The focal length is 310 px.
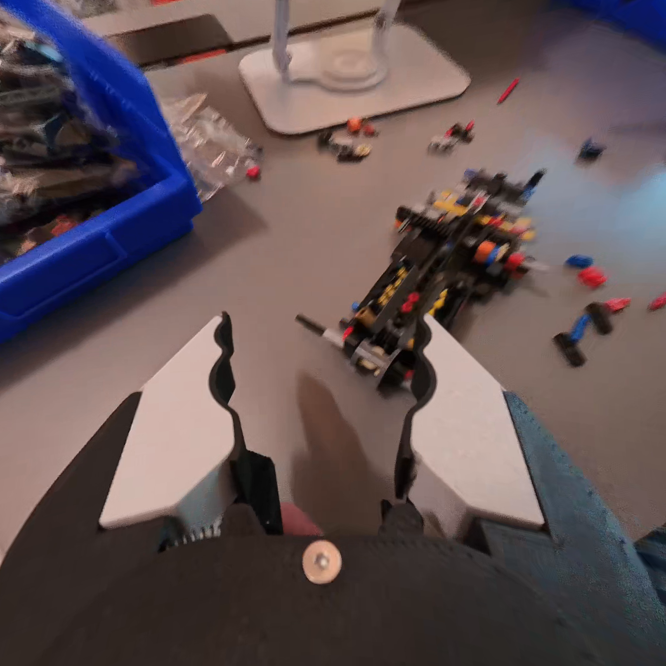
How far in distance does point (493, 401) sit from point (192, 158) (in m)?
0.32

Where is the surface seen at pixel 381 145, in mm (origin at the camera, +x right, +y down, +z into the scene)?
(46, -181, 311)

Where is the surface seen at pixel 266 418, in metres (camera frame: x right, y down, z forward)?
(-0.041, 0.052, 0.188)

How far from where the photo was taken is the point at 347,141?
30.1cm

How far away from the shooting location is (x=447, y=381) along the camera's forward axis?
0.09 meters

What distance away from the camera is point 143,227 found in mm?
207

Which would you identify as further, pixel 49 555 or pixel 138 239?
pixel 138 239

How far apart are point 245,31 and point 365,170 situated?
0.31 metres

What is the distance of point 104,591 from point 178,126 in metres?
0.37

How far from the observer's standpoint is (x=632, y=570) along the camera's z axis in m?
0.05

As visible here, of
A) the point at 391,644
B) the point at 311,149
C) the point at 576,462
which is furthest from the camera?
the point at 311,149

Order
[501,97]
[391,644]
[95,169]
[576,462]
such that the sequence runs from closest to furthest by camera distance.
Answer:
[391,644] → [576,462] → [95,169] → [501,97]

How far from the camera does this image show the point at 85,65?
226 millimetres

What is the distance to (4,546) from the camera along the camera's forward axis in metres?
0.15

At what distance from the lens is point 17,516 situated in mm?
162

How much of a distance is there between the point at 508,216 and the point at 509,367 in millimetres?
117

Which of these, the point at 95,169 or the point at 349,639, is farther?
the point at 95,169

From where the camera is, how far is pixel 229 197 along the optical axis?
0.909 feet

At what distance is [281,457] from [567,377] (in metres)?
0.18

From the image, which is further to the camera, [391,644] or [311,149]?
[311,149]

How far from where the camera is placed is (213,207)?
27.1cm

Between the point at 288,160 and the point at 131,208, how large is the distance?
158 millimetres

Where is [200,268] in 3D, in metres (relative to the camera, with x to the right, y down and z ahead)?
(-0.103, -0.049, 0.241)
